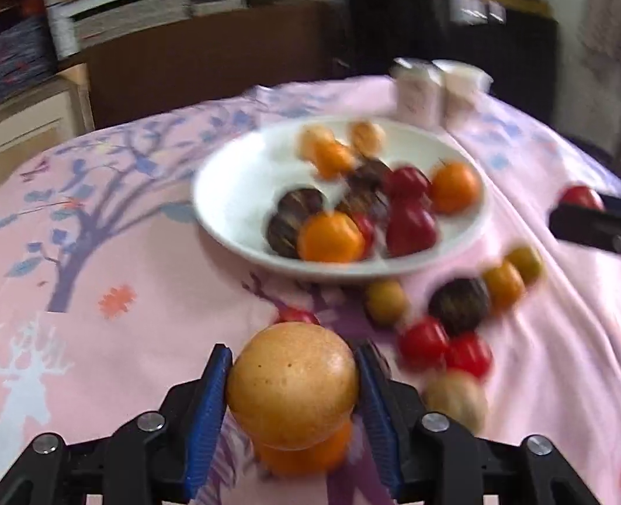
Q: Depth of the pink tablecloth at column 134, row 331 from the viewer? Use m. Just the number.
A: 0.224
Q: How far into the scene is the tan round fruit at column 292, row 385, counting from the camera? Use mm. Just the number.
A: 99
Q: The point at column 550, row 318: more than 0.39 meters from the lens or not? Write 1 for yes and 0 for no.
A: 0
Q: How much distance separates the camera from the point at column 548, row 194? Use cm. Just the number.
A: 32.4
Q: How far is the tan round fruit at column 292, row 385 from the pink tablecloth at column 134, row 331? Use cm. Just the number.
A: 17.1
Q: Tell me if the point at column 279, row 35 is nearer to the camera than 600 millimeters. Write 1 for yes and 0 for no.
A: 0
